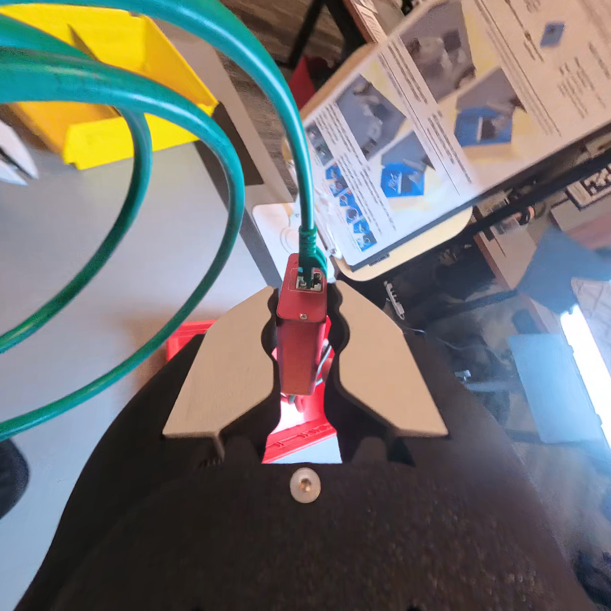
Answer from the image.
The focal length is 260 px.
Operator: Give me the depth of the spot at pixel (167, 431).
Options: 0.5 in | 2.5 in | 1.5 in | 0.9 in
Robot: 2.5 in
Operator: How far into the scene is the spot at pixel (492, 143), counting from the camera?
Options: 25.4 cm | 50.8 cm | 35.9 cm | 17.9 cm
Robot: 35.9 cm
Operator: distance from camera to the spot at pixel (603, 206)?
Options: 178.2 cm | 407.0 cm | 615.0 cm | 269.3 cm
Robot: 178.2 cm
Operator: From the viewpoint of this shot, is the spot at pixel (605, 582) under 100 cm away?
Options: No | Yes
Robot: No
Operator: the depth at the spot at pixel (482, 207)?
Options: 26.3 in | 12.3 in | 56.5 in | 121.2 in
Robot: 56.5 in
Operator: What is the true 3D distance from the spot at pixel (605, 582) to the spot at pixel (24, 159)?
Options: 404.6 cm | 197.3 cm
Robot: 404.6 cm
